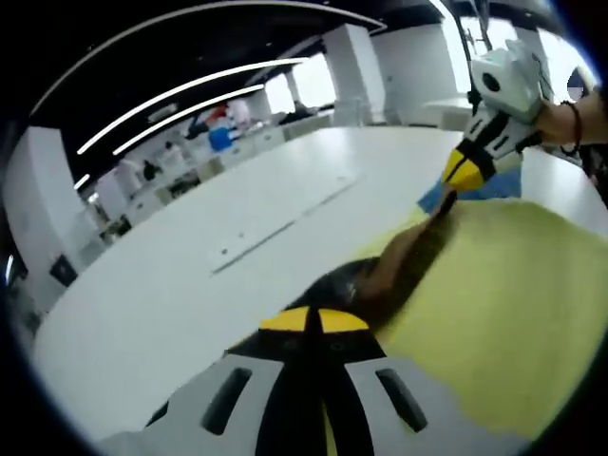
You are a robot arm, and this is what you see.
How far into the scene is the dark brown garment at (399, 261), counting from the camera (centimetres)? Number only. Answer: 13.8
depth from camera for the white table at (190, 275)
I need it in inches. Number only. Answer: 9.1
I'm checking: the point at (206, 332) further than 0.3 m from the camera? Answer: no
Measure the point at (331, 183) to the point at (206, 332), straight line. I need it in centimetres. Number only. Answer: 29.4
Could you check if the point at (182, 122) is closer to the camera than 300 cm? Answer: no
